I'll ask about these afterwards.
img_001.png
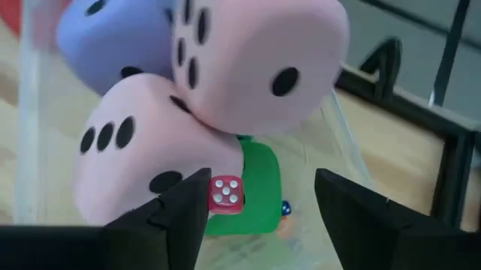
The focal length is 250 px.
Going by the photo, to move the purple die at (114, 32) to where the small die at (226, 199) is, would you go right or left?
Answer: right
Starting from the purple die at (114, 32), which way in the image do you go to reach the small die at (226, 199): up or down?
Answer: down
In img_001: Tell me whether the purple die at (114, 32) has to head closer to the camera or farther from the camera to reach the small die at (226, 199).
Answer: closer
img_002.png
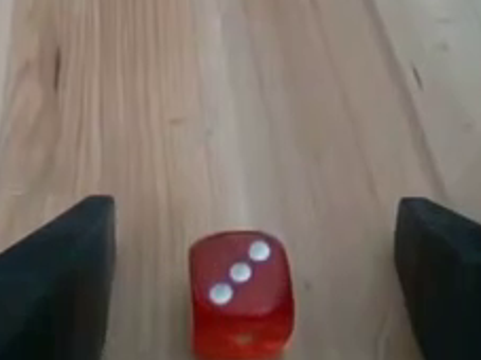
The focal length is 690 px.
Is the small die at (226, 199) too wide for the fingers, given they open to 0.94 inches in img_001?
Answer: no
